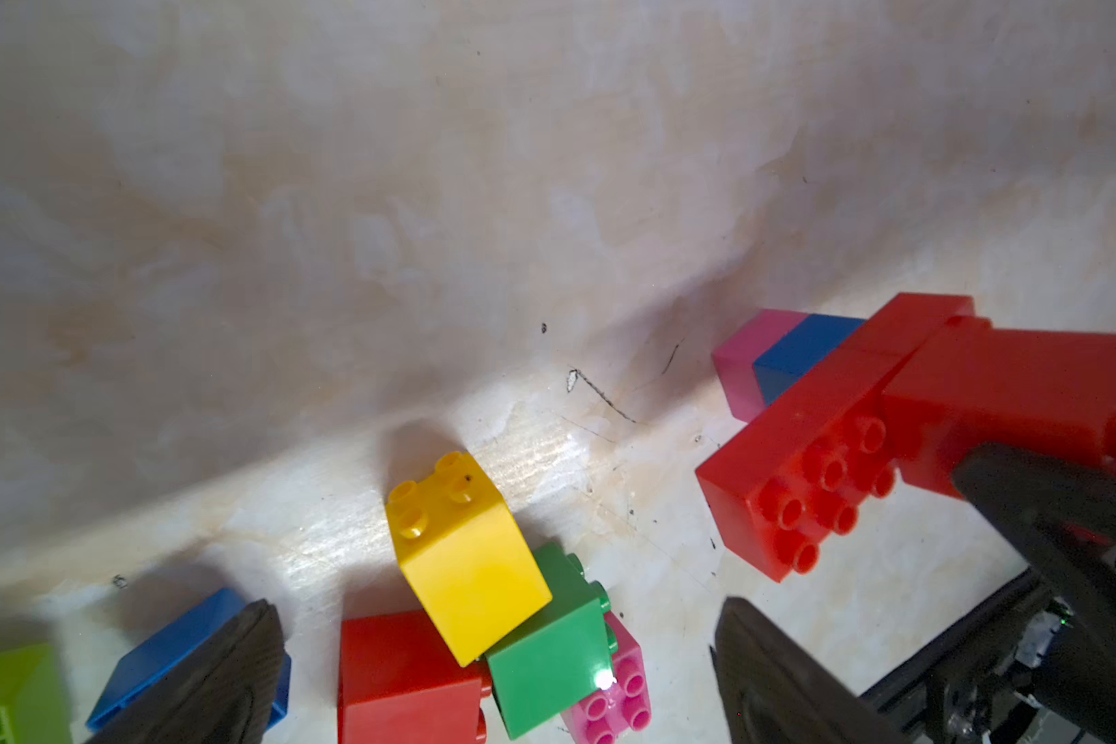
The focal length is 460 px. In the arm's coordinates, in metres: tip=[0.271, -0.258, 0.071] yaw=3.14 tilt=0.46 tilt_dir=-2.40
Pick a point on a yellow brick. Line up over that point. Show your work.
Yellow brick: pixel (469, 568)
Going straight down, the gripper lands at: (454, 556)
Error right in the picture ≈ 0.004 m
Error up in the picture ≈ -0.004 m
Picture right, in the arm's axes = (cos(yaw), sin(yaw)) = (cos(3.14), sin(3.14)) = (-1.000, 0.002)
Picture up, in the arm's axes = (-sin(yaw), cos(yaw)) = (-0.002, -1.000)
Move = error right · picture right + error up · picture up = 0.004 · (-1.000, 0.002) + (-0.004) · (-0.002, -1.000) = (-0.004, 0.004) m
Target = tip + move = (0.271, -0.258) + (-0.004, 0.004) = (0.267, -0.254) m
Length of the move = √((-0.004)² + 0.004²) = 0.006 m
Lined up before the move (within 0.02 m)? 0.006 < 0.02, so yes
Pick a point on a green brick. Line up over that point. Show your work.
Green brick: pixel (551, 662)
Going straight down, the gripper lands at: (454, 556)
Error right in the picture ≈ 0.030 m
Error up in the picture ≈ -0.039 m
Picture right, in the arm's axes = (cos(yaw), sin(yaw)) = (cos(3.14), sin(3.14)) = (-1.000, 0.002)
Picture up, in the arm's axes = (-sin(yaw), cos(yaw)) = (-0.002, -1.000)
Move = error right · picture right + error up · picture up = 0.030 · (-1.000, 0.002) + (-0.039) · (-0.002, -1.000) = (-0.030, 0.039) m
Target = tip + move = (0.271, -0.258) + (-0.030, 0.039) = (0.241, -0.219) m
Length of the move = √((-0.030)² + 0.039²) = 0.049 m
Lined up before the move (within 0.02 m)? 0.049 ≥ 0.02, so no
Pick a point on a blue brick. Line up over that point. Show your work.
Blue brick: pixel (815, 338)
Going straight down, the gripper lands at: (454, 556)
Error right in the picture ≈ 0.132 m
Error up in the picture ≈ 0.049 m
Picture right, in the arm's axes = (cos(yaw), sin(yaw)) = (cos(3.14), sin(3.14)) = (-1.000, 0.002)
Picture up, in the arm's axes = (-sin(yaw), cos(yaw)) = (-0.002, -1.000)
Move = error right · picture right + error up · picture up = 0.132 · (-1.000, 0.002) + 0.049 · (-0.002, -1.000) = (-0.132, -0.049) m
Target = tip + move = (0.271, -0.258) + (-0.132, -0.049) = (0.139, -0.307) m
Length of the move = √((-0.132)² + (-0.049)²) = 0.141 m
Lined up before the move (within 0.02 m)? 0.141 ≥ 0.02, so no
